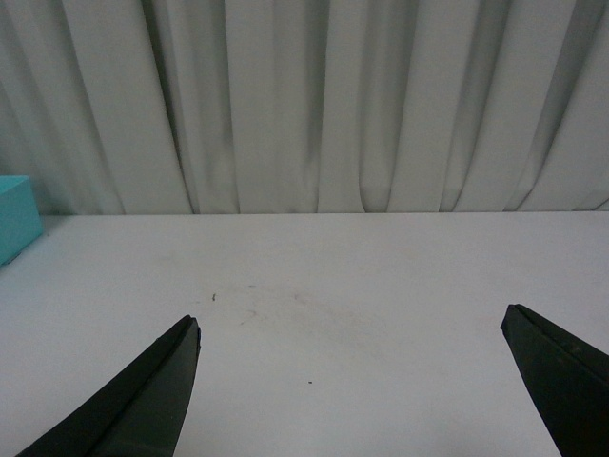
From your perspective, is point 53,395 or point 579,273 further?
point 579,273

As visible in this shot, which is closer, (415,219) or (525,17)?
(525,17)

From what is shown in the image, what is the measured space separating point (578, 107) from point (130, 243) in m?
0.724

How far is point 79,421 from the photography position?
66 millimetres

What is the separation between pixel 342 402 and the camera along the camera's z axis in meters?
0.370

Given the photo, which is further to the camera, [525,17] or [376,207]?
[376,207]

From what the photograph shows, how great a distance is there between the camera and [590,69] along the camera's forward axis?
0.525 m

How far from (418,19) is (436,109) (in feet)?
0.411

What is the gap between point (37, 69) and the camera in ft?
1.723

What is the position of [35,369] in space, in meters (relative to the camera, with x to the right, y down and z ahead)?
(-0.295, 0.150, 0.411)

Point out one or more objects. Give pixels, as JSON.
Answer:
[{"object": "bin", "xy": [14, 214]}]

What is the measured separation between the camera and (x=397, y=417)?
1.166ft

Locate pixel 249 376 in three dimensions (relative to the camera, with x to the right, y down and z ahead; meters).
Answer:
(-0.058, 0.151, 0.397)

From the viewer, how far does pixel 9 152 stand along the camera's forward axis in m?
0.595

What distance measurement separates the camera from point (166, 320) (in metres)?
0.472

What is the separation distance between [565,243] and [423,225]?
0.227 metres

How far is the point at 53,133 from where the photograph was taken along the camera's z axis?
58.7 cm

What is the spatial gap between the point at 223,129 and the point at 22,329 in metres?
0.379
